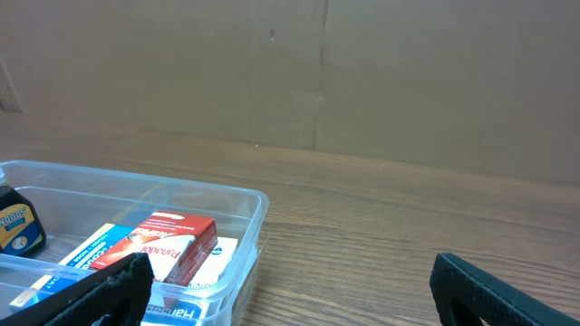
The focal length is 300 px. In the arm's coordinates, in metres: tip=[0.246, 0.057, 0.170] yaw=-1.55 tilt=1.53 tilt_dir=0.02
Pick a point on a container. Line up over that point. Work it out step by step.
Container: pixel (83, 197)
Going straight down, the gripper lands: below the image
Offset right in the image: about -0.237 m
Offset up in the image: about 0.218 m
Image right, in the arm's axes = (cos(yaw), sin(yaw)) = (cos(-1.55), sin(-1.55)) = (0.021, -1.000)
Image up, in the arm's axes = (-sin(yaw), cos(yaw)) = (1.000, 0.021)
Move = offset right * image right + offset up * image up = -0.237 * (0.021, -1.000) + 0.218 * (1.000, 0.021) = (0.213, 0.242) m
New position = tip + move = (0.246, 0.057) + (0.213, 0.242) = (0.459, 0.299) m
Distance to move = sqrt(0.213^2 + 0.242^2) = 0.322 m
Already lined up (within 0.02 m)? 0.322 >= 0.02, so no
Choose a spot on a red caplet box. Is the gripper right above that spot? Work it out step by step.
Red caplet box: pixel (174, 235)
Going straight down, the gripper lands: below the image
Offset right in the image: about -0.100 m
Offset up in the image: about 0.139 m
Image right, in the arm's axes = (cos(yaw), sin(yaw)) = (cos(-1.55), sin(-1.55)) = (0.021, -1.000)
Image up, in the arm's axes = (-sin(yaw), cos(yaw)) = (1.000, 0.021)
Move = offset right * image right + offset up * image up = -0.100 * (0.021, -1.000) + 0.139 * (1.000, 0.021) = (0.137, 0.103) m
New position = tip + move = (0.246, 0.057) + (0.137, 0.103) = (0.383, 0.160) m
Distance to move = sqrt(0.137^2 + 0.103^2) = 0.171 m
Lined up (within 0.02 m)? 0.171 >= 0.02, so no
